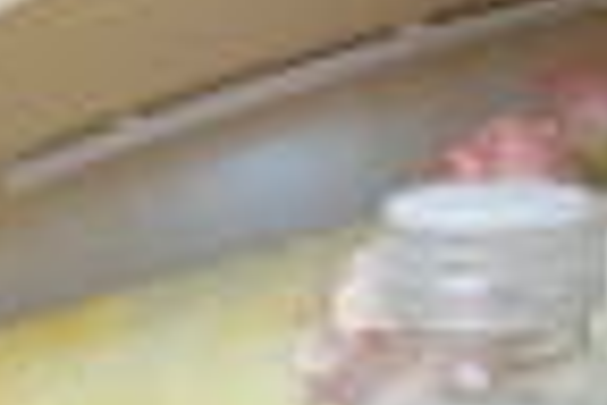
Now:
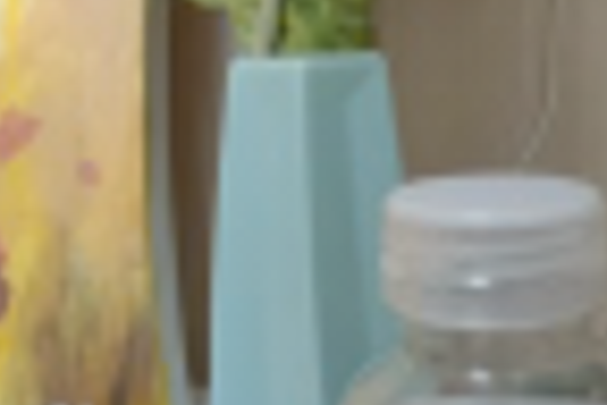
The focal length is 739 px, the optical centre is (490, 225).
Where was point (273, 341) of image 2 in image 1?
out of view
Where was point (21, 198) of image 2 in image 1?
out of view
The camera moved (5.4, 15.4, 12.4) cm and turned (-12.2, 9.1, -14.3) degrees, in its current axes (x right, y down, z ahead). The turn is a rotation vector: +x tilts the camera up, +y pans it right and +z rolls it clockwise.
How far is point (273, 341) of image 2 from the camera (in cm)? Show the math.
In image 1: out of view, so can't triangulate
Depth ≈ 22.7 cm
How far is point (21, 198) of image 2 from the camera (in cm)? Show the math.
In image 1: out of view, so can't triangulate
Depth ≈ 27.3 cm
